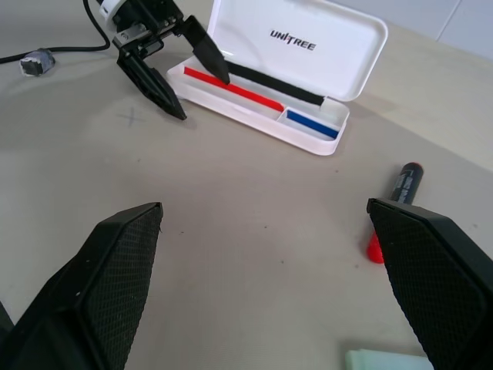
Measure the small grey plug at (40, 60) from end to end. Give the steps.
True size ~ 3.4 cm
Opposite edges: (21, 70), (52, 55)
Size in pixels = sqrt((52 - 21)**2 + (70 - 55)**2) = 34 px
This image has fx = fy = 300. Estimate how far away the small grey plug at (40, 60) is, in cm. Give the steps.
Depth = focal length * true size / size in pixels = 300 * 3.4 / 34 = 30.0 cm
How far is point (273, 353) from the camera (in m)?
0.169
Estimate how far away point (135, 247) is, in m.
0.079
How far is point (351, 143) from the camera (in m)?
0.314
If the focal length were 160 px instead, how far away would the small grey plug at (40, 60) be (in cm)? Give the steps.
Depth = focal length * true size / size in pixels = 160 * 3.4 / 34 = 16.0 cm
